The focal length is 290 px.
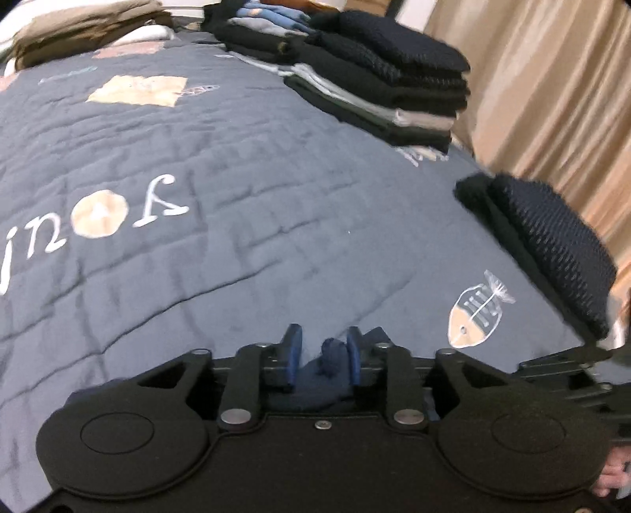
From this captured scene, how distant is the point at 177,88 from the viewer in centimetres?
46.1

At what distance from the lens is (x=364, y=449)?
4.9cm

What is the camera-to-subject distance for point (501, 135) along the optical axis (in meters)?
1.083

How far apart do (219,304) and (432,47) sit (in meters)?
0.574

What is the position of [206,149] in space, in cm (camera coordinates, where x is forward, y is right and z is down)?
(32.7, -14.5, -13.8)

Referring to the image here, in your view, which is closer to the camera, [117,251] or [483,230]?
[117,251]

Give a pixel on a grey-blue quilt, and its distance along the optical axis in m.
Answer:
[245,189], 0.295 m

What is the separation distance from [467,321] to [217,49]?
1.065 m

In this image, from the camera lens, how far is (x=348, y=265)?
266 mm

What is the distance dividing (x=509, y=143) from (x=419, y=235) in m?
1.155

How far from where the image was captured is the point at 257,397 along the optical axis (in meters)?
0.069

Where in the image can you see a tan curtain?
(552, 91)

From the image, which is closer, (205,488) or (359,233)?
(205,488)

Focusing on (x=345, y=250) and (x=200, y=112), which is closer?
(x=345, y=250)

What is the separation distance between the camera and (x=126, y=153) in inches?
10.95

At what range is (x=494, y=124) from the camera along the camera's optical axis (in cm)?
109.1

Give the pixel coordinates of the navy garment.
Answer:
(329, 355)

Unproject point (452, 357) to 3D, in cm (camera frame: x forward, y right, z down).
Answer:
(9.3, 4.5, 3.4)

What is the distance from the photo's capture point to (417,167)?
46.2cm

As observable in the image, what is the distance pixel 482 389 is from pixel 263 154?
34.9cm
